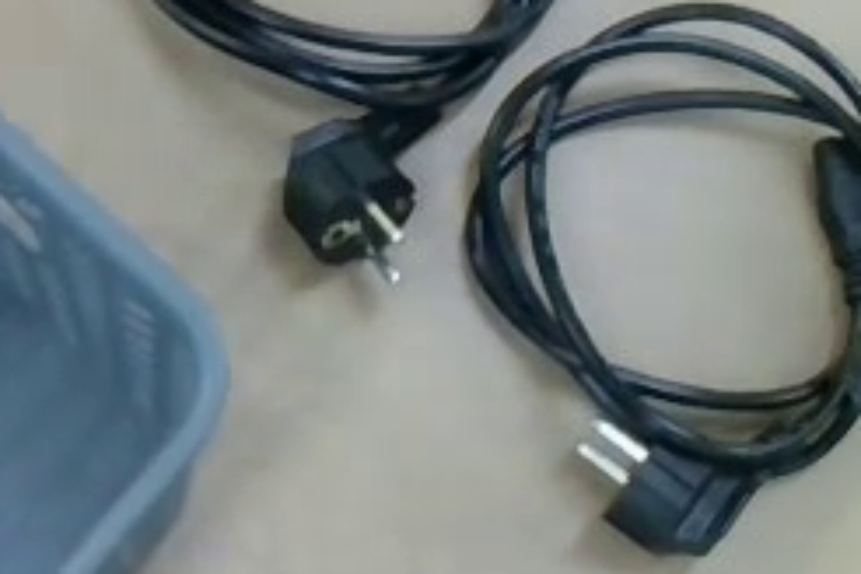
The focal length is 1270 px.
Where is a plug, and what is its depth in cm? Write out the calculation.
Pixel: (673, 505)
Edges: (638, 543), (673, 451)
Size in the image = √((673 − 638)² + (543 − 451)²) = 98 px
Physical size ≈ 2.9 cm
Distance = focal length × physical size ÷ size in the image = 1270 × 2.9 ÷ 98 = 37.6 cm
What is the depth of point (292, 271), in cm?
39.2
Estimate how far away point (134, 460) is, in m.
0.36
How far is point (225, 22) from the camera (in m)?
0.39
